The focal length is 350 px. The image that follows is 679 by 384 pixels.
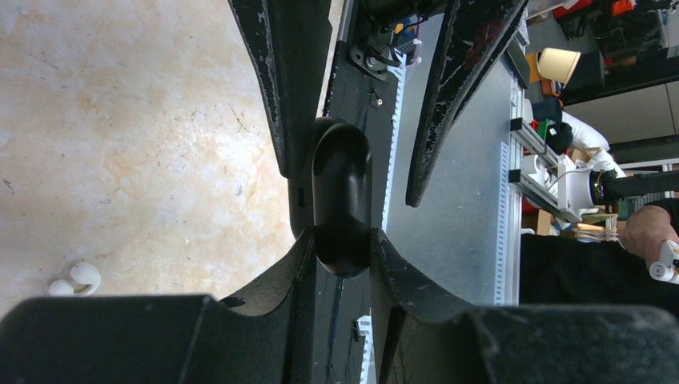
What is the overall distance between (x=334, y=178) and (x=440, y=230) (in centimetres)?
45.8

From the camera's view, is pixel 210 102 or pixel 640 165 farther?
pixel 640 165

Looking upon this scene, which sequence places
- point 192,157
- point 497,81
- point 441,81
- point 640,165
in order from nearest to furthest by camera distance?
point 441,81 < point 192,157 < point 497,81 < point 640,165

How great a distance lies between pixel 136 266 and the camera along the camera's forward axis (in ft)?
0.860

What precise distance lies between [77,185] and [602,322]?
29.8 centimetres

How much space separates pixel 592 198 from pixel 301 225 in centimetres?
100.4

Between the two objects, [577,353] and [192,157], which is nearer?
[577,353]

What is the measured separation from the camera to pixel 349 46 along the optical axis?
1.424 feet

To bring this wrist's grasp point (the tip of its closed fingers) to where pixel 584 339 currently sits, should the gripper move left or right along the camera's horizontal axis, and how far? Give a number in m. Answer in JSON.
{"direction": "right", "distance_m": 0.022}

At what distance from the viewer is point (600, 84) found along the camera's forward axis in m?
3.535

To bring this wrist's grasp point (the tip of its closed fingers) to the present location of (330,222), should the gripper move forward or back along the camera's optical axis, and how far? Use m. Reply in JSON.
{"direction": "back", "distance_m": 0.018}

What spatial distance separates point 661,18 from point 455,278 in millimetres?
5830

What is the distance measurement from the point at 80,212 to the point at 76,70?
0.333ft

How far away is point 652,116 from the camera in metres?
3.753

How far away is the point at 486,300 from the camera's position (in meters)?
0.648

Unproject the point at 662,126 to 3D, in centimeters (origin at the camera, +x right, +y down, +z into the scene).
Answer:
(351.0, -73.2, 378.5)

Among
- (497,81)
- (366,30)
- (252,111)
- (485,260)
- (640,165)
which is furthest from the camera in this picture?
(640,165)

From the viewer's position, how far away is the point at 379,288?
0.340 feet

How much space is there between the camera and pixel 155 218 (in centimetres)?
27.3

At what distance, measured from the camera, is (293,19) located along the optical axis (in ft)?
0.330

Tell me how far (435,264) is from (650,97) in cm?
453.0

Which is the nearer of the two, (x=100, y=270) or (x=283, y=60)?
(x=283, y=60)

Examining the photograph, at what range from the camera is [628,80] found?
3.746m

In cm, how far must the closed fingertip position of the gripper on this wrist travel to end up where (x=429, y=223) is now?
40.5

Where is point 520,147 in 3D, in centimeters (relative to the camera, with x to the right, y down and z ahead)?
(42.0, -10.7, 82.6)

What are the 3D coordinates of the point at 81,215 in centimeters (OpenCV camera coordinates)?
(-18.5, 1.7, 24.1)

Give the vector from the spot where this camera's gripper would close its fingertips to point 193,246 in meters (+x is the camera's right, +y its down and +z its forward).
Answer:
(-0.129, 0.027, 0.143)
